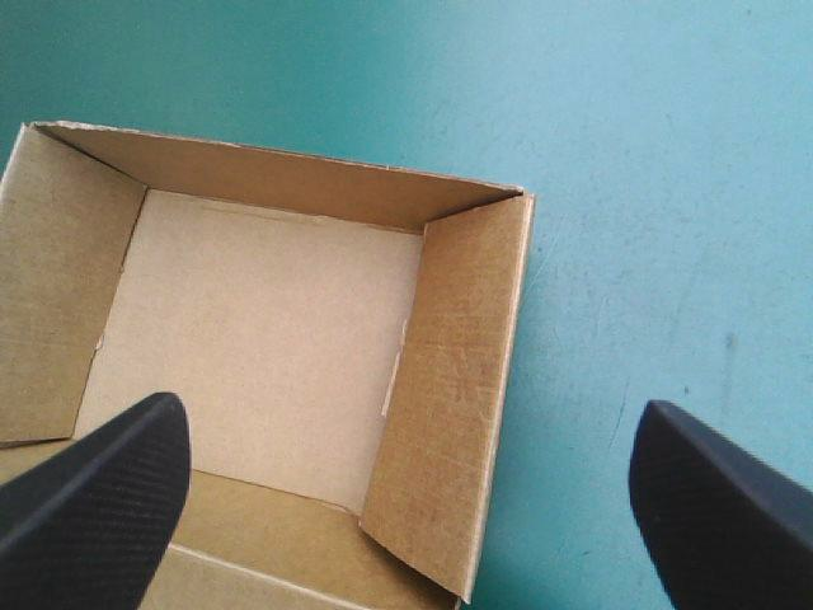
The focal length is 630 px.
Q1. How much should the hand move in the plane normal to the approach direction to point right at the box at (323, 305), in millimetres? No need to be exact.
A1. left 54 millimeters, down 85 millimeters

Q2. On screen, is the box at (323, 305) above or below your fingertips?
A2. above

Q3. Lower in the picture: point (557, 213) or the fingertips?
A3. the fingertips

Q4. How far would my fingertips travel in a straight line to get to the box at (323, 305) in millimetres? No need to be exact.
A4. 280 millimeters

